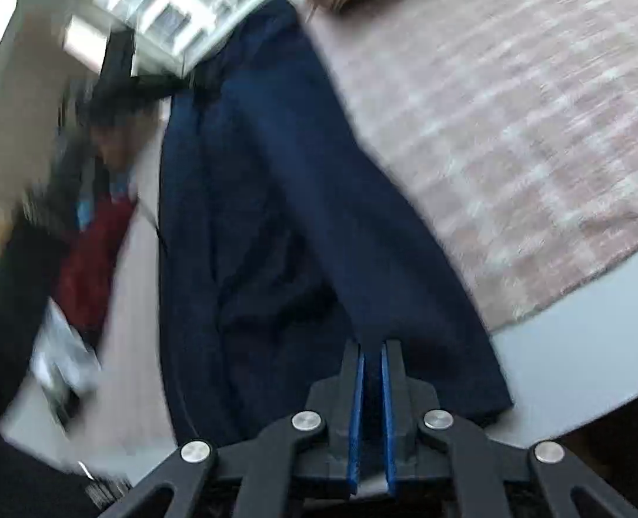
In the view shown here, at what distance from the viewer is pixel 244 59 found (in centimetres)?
38.3

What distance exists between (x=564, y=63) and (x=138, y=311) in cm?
47.7

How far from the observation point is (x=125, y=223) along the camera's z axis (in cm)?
51.0

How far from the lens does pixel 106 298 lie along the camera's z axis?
48.2cm

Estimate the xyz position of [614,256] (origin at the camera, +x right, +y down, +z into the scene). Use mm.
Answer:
(136, -1, 127)

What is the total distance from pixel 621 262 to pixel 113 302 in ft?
1.844

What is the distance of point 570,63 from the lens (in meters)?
0.157

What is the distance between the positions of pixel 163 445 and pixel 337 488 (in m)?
0.321

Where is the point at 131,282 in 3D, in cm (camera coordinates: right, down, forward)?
(-25.2, 3.1, 43.6)

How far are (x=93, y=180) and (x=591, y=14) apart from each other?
465mm

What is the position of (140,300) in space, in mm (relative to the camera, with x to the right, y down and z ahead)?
(-220, 50, 403)

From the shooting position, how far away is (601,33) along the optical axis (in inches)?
5.70

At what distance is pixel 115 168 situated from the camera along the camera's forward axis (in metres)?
0.341

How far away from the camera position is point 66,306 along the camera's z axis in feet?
1.581

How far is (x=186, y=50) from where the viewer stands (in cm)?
60.9

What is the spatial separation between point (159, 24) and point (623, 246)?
771 mm

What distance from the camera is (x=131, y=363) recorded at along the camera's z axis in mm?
384
